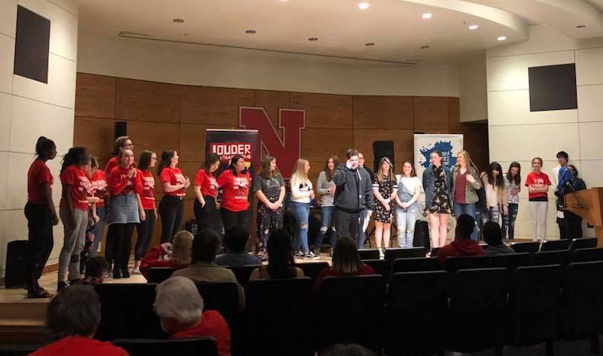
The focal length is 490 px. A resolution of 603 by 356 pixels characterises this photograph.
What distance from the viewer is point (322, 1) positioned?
6883 mm

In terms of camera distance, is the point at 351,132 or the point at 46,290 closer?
the point at 46,290

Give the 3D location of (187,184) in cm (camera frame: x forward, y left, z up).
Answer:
(579, 135, -7)

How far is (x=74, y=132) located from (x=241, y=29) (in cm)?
321

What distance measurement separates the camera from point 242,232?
351 centimetres

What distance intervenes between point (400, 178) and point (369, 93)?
147 inches

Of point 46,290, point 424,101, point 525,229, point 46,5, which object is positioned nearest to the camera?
point 46,290

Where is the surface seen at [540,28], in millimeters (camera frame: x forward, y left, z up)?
(8914, -4347, 2729)

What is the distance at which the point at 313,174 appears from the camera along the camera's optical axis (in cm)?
1005

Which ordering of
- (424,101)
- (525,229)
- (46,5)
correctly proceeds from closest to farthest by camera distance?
(46,5)
(525,229)
(424,101)

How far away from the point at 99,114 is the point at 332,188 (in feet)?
13.8

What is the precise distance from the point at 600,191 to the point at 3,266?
7.35m

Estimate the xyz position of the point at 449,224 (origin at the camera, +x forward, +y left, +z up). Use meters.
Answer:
(9.57, -2.89, -0.91)

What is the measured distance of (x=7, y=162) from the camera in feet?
17.8

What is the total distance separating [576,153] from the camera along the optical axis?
28.2ft

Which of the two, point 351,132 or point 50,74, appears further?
point 351,132

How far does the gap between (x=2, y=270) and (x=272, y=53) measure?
6106mm

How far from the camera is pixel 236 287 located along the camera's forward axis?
2.69 meters

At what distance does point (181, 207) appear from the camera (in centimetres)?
582

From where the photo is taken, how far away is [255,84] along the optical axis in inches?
385

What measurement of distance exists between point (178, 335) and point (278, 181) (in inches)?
191

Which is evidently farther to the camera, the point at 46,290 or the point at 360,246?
the point at 360,246

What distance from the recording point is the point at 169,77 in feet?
29.8
